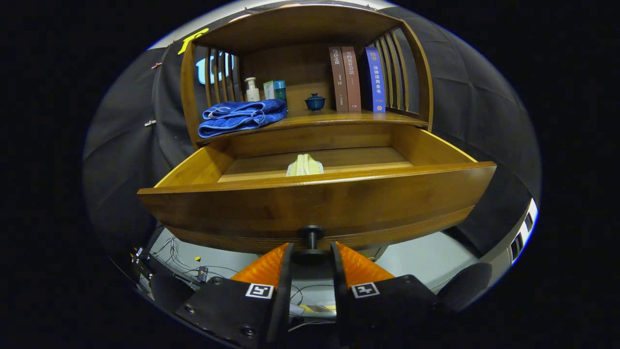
Input: Is pixel column 412, row 116 farther from the camera than pixel column 219, row 176?
Output: no
Input: Estimate how far from the lens the folded blue towel is. In centimetres, please. Just the number. If it isn't there, say "none".
Output: 26.9
Input: Distance of the dark blue lidded cup from the lens in centimetres? Just the number. If it isn't there, say "none".
Output: 43.8
Input: Can you see the white pump bottle?
Output: yes
